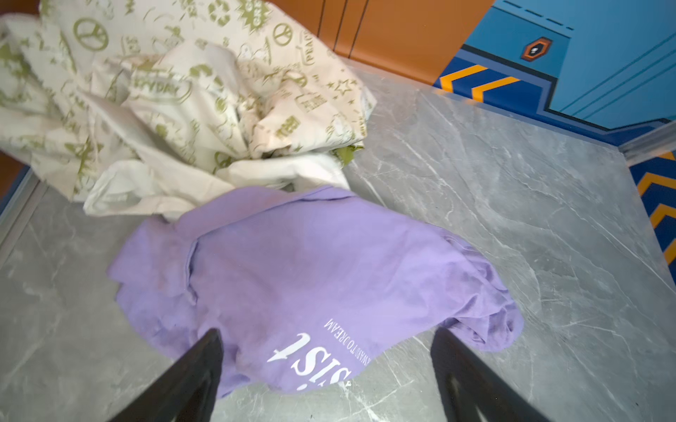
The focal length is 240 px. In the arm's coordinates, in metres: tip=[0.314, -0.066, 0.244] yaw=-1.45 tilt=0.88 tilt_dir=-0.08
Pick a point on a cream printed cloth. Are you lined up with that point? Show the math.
Cream printed cloth: at (167, 103)
Going straight down, the gripper lands at: (296, 326)
Offset right in the image ≈ -0.125 m
Offset up in the image ≈ 0.169 m
Image right, in the arm's axes = (cos(yaw), sin(yaw)) = (cos(-1.45), sin(-1.45)) = (0.121, -0.993)
Image up, in the arm's axes = (-sin(yaw), cos(yaw)) = (0.993, 0.121)
Move = offset right × image right + offset up × image up = -0.125 × (0.121, -0.993) + 0.169 × (0.993, 0.121) = (0.153, 0.145) m
Goal = tip + move = (0.314, -0.066) + (0.153, 0.145) = (0.467, 0.079) m
Distance to move = √(0.153² + 0.145²) = 0.211 m
Lined up (within 0.02 m)? 0.211 ≥ 0.02, so no
